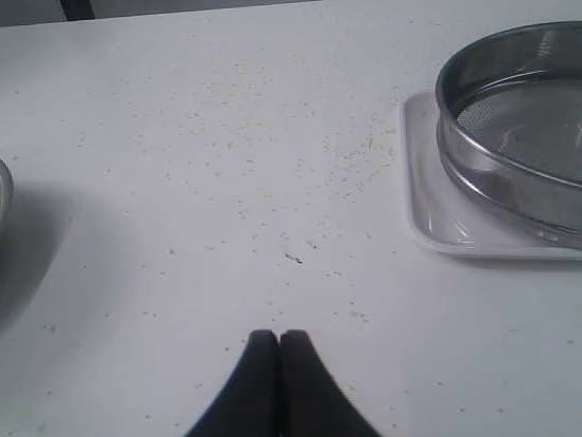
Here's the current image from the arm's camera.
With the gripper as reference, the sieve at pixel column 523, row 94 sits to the right.
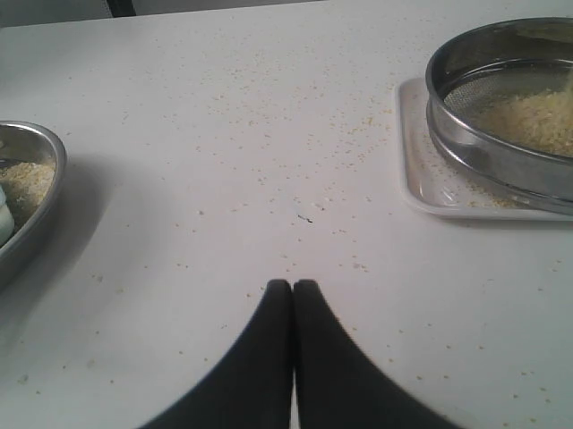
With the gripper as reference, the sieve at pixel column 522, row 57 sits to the right.
